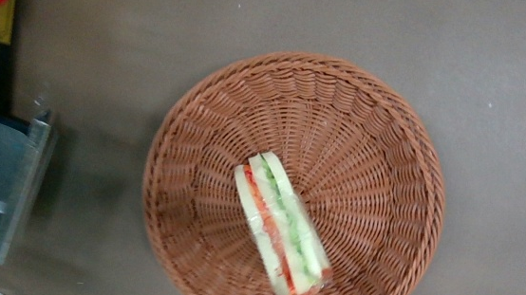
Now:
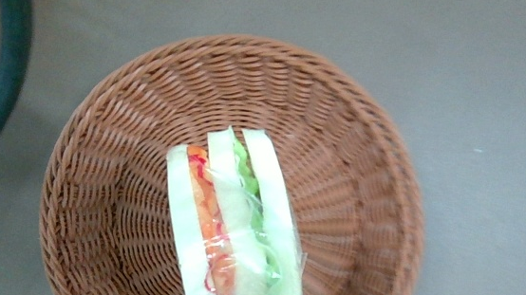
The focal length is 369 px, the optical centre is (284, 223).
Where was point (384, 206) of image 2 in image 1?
[409, 171]
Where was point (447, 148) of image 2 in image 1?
[461, 107]
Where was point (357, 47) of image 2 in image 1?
[370, 32]
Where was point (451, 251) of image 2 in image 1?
[472, 195]
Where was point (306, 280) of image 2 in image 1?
[351, 236]
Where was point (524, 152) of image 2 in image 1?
out of view
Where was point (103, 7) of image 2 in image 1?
[152, 39]
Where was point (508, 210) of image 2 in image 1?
[521, 152]
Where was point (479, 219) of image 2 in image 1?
[494, 164]
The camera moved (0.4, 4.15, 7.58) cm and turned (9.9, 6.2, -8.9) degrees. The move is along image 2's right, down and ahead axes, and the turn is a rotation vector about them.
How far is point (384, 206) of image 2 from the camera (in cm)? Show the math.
In image 1: (409, 171)
Lens distortion: small
With the camera's turn undone = (409, 171) rotated by (-9.9, -6.2, 8.9) degrees = (367, 252)
Parallax in y = 252 − 206 = 46 px
Pixels from centre = 252 − 223 = 29 px
Depth = (focal length × move down − pixels from centre × move ahead) ÷ parallax = (369 × 4.15 − 29 × 7.58) ÷ 46 = (1531.35 − 219.82) ÷ 46 = 1311.53 ÷ 46 = 28.5 cm
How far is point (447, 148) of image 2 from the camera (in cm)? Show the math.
In image 1: (461, 107)
Lens distortion: small
With the camera's turn undone = (461, 107) rotated by (-9.9, -6.2, 8.9) degrees = (419, 201)
Parallax in y = 201 − 148 = 53 px
Pixels from centre = 201 − 223 = -22 px
Depth = (focal length × move down − pixels from centre × move ahead) ÷ parallax = (369 × 4.15 − (-22) × 7.58) ÷ 53 = (1531.35 − (-166.76)) ÷ 53 = 1698.11 ÷ 53 = 32.0 cm
